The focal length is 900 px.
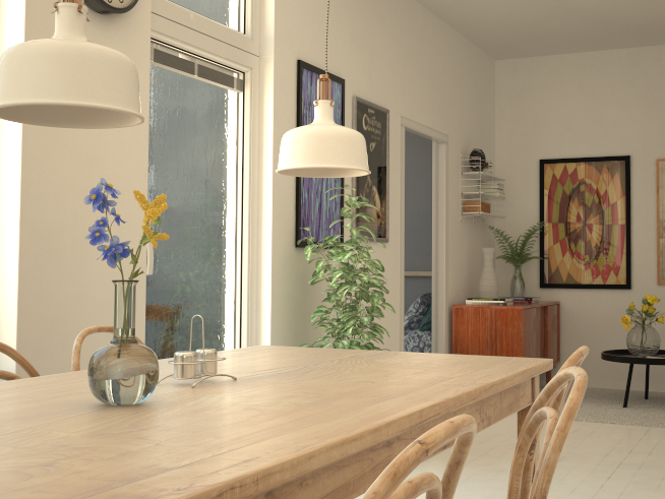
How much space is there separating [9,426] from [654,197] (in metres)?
6.92

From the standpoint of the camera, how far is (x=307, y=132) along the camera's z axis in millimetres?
2086

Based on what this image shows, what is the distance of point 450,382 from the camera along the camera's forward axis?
1.86m

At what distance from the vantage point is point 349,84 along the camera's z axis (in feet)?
17.6

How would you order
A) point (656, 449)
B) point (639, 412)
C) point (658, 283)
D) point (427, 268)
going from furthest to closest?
point (427, 268), point (658, 283), point (639, 412), point (656, 449)

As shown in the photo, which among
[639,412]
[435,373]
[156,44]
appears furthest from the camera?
[639,412]

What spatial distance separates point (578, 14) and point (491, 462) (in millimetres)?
3602

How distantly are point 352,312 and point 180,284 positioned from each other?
88 cm

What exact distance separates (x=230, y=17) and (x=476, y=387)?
3099 mm

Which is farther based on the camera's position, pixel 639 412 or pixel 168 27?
pixel 639 412

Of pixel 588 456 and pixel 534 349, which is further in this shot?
pixel 534 349

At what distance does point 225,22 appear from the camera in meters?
4.38

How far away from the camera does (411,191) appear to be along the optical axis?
8442 mm

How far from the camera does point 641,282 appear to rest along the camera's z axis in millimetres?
7489

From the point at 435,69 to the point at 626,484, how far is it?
11.7ft

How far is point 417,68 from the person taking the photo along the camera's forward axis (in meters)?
6.36

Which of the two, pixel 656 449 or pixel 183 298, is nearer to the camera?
pixel 183 298

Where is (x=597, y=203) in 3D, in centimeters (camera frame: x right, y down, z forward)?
(227, -39, 764)

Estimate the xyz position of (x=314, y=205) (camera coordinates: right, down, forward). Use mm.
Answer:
(-96, -239, 4923)

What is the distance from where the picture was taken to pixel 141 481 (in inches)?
39.3

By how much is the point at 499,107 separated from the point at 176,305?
4.84m

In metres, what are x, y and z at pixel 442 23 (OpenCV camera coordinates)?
(0.85, -1.73, 6.84)

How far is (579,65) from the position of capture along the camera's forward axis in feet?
25.5
